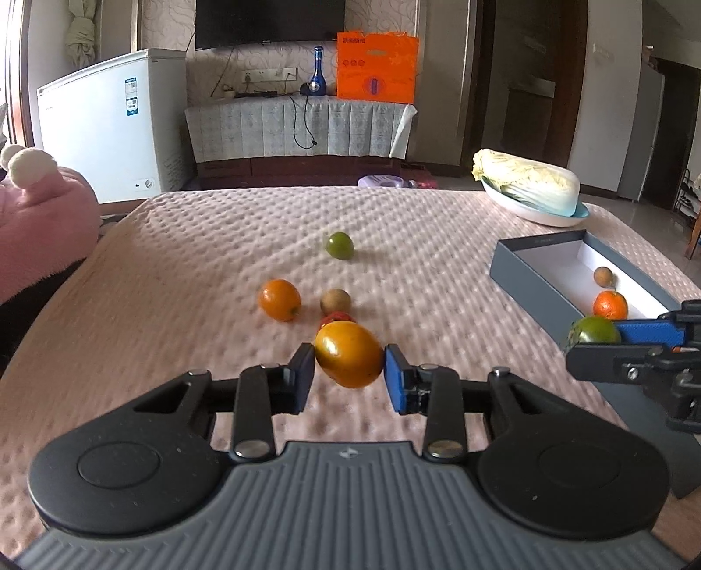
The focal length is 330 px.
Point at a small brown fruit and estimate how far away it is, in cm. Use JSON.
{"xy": [334, 301], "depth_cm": 25.5}
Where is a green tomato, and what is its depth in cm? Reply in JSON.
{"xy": [339, 246], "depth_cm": 32.9}
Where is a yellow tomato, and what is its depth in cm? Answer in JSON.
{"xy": [349, 353], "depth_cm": 14.9}
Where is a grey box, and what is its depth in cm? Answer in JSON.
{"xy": [551, 305], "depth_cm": 24.1}
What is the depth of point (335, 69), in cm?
169.0
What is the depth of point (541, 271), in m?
0.324
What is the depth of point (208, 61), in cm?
161.2
